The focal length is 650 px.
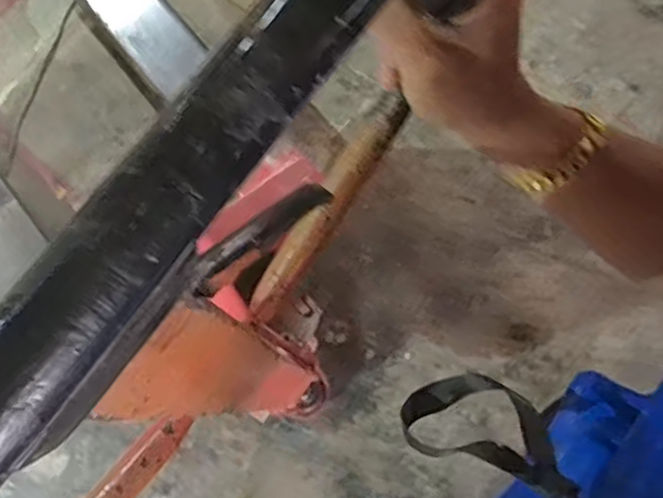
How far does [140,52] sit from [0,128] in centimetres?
36.6

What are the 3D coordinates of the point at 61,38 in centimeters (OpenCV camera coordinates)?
(-65.1, -50.7, 145.4)

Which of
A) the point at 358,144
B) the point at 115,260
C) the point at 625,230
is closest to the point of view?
the point at 115,260

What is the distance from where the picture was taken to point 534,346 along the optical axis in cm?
145.3

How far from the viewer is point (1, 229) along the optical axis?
50.02 inches

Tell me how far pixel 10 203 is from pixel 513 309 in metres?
1.081

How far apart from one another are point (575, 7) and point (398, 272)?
75.0 cm

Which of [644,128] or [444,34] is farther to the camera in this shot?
[644,128]

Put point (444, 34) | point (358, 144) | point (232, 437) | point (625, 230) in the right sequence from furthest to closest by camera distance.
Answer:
point (232, 437) > point (625, 230) > point (358, 144) > point (444, 34)

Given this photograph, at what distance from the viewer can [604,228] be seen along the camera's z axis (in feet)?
1.312

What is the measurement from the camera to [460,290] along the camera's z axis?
4.759ft

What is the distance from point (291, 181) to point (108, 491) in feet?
3.051

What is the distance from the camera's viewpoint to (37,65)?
1.423 metres

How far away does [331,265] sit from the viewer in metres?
1.395

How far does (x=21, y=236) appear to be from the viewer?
129.4cm

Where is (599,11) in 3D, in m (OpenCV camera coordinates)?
(0.616, -0.557, 1.565)

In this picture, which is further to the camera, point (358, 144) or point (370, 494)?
point (370, 494)

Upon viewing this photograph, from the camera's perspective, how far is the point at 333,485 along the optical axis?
1.327 metres

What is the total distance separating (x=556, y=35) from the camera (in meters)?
1.519

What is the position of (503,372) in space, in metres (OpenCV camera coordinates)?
(0.344, 0.246, 1.441)

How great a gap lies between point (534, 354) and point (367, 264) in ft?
1.264

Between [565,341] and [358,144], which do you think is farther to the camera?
[565,341]

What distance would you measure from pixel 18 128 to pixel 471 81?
1355 millimetres
